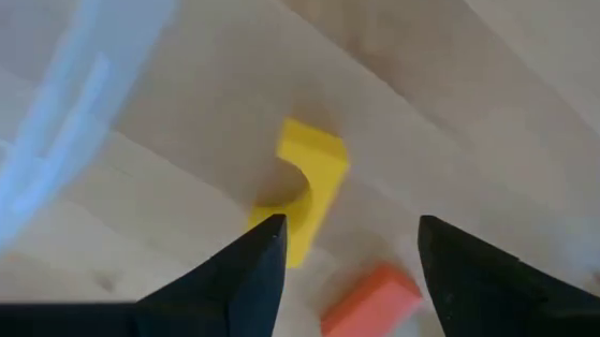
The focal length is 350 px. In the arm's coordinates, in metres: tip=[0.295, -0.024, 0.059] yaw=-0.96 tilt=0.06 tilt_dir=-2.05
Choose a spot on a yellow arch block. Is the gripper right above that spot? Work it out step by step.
Yellow arch block: pixel (311, 149)
Going straight down, the gripper lands at: (345, 170)
Offset right in the image ≈ -0.014 m
Offset up in the image ≈ 0.010 m
Image right, in the arm's axes = (cos(yaw), sin(yaw)) = (cos(-0.96), sin(-0.96)) = (0.574, -0.819)
Image up, in the arm's axes = (-sin(yaw), cos(yaw)) = (0.819, 0.574)
Move = offset right · image right + offset up · image up = -0.014 · (0.574, -0.819) + 0.010 · (0.819, 0.574) = (0.000, 0.017) m
Target = tip + move = (0.295, -0.024) + (0.000, 0.017) = (0.295, -0.007) m
Distance to move = √(0.000² + 0.017²) = 0.017 m
Lined up (within 0.02 m)? 0.017 < 0.02, so yes
